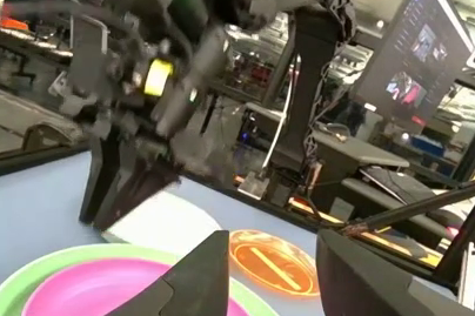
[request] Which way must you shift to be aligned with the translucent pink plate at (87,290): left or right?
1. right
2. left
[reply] 2.
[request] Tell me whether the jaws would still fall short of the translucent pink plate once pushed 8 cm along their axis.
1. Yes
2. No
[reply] 1.
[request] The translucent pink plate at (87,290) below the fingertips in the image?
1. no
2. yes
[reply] 2.
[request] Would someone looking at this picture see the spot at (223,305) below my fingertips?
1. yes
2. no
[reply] 1.
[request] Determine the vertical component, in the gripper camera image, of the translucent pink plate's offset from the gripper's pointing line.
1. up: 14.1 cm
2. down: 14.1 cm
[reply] 2.
